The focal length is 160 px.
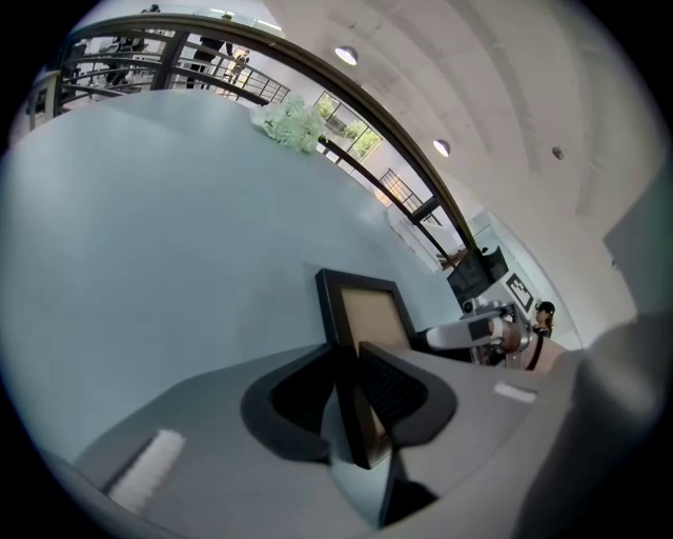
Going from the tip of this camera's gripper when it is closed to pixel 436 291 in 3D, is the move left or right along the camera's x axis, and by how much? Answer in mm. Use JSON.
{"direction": "right", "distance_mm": 276}

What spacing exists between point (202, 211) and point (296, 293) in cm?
9.8

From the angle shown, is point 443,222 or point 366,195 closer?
point 366,195

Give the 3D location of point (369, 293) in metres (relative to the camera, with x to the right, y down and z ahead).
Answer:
(0.029, 0.026, 0.146)

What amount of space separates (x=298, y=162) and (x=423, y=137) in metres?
6.62

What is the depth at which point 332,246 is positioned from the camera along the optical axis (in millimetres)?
185

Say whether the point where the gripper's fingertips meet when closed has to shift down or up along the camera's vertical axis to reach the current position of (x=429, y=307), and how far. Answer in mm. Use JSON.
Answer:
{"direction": "down", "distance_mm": 35}

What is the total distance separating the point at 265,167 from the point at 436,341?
0.29 meters

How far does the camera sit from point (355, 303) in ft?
0.43

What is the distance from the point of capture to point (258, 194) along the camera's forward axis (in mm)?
149

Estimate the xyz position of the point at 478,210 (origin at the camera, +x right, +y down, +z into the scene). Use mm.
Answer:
(3867, -1534, 3382)

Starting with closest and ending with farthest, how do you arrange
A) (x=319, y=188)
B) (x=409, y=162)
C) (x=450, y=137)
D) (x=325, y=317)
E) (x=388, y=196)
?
(x=325, y=317) → (x=319, y=188) → (x=409, y=162) → (x=388, y=196) → (x=450, y=137)

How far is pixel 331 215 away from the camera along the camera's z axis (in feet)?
0.75

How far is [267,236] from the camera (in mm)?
129

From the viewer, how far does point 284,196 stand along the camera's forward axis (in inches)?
7.02

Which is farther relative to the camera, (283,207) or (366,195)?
(366,195)

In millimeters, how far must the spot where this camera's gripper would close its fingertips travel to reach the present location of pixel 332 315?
21

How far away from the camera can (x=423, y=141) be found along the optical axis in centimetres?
435.3

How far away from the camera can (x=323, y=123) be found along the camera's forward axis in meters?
0.30

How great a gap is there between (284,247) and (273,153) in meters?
0.21

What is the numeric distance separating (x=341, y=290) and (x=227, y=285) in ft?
0.28

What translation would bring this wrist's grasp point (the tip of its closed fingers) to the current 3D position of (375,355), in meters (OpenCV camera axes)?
(0.013, -0.002, -0.028)

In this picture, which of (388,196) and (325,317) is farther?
(388,196)

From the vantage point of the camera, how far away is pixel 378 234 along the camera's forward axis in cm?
32.4

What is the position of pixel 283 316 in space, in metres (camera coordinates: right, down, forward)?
(-0.037, 0.034, 0.100)

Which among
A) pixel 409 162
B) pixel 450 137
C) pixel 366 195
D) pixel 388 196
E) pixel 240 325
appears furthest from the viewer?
pixel 450 137

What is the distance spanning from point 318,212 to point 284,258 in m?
0.11
